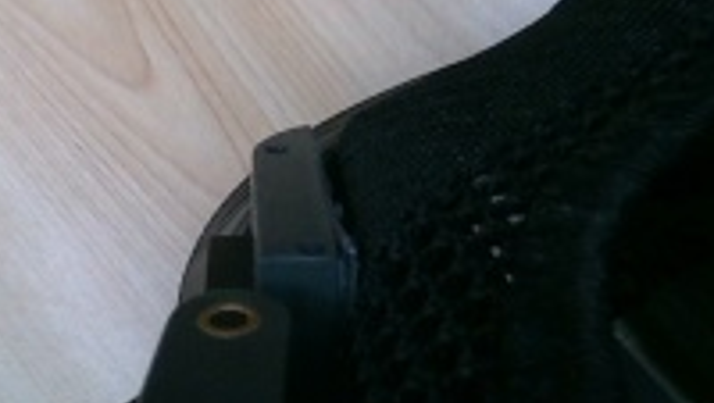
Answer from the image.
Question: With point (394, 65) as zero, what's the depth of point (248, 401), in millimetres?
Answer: -121 mm

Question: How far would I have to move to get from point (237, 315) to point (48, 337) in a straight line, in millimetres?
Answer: 122 mm

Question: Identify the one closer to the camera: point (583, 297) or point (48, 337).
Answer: point (583, 297)

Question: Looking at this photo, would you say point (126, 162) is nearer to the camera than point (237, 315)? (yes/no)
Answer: no

